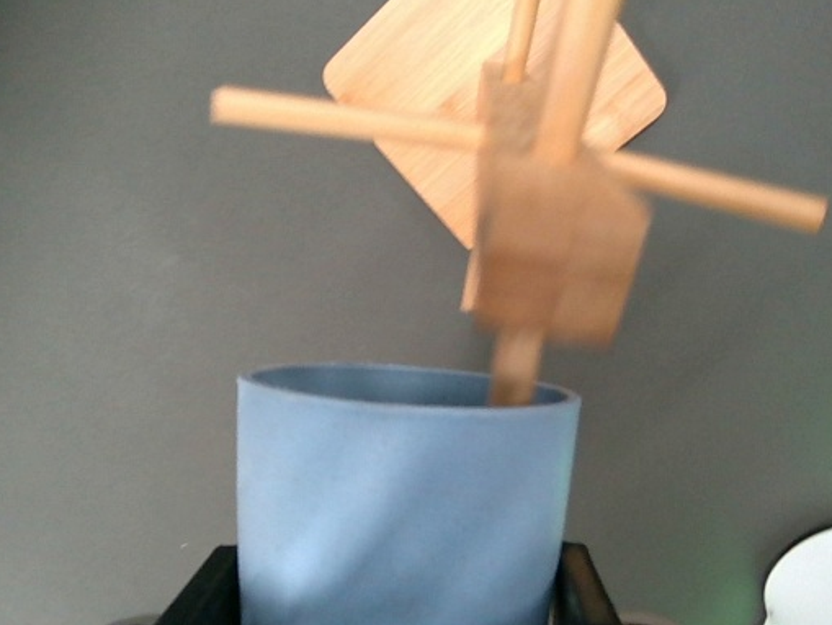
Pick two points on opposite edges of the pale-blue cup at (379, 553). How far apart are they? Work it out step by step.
Actual size ≈ 6.6 cm
Edges: (239, 553), (558, 553)
Apparent size = 558 − 239 = 319 px
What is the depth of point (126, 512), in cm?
60.1
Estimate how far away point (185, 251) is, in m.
0.474
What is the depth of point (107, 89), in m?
0.425
